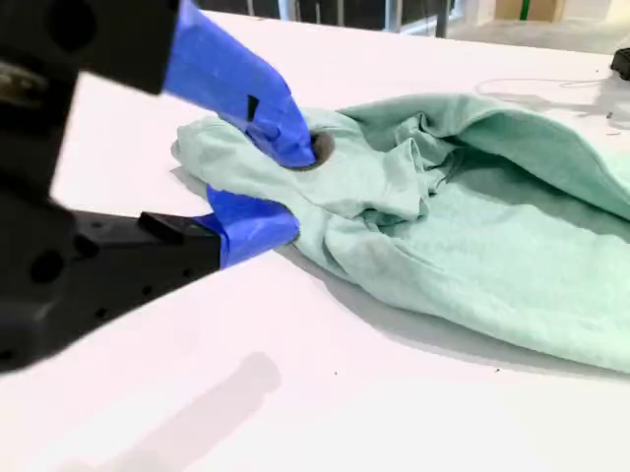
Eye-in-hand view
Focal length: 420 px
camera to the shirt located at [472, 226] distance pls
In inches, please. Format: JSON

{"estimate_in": 7.4}

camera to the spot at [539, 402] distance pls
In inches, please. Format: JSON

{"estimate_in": 4.9}

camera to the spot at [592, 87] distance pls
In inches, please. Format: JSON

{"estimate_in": 13.7}

